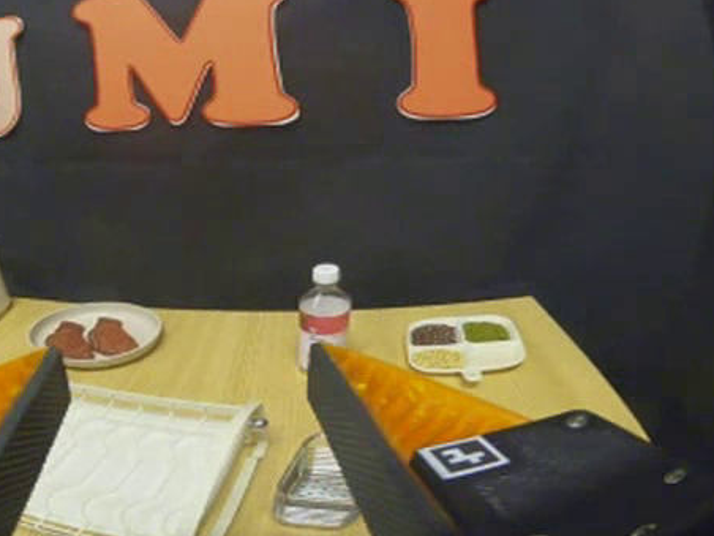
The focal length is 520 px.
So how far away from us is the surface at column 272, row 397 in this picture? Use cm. 61.2 centimetres
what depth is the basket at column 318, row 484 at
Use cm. 43.9 centimetres
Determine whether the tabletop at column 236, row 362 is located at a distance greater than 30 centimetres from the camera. yes
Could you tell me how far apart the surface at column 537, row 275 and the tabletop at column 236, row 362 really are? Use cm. 53.0 centimetres
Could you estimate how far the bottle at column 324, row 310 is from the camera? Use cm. 59.3 centimetres
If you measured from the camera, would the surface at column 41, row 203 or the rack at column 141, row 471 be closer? the rack at column 141, row 471
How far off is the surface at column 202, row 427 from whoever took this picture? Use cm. 53.1 centimetres
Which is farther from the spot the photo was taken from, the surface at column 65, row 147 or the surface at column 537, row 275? the surface at column 537, row 275
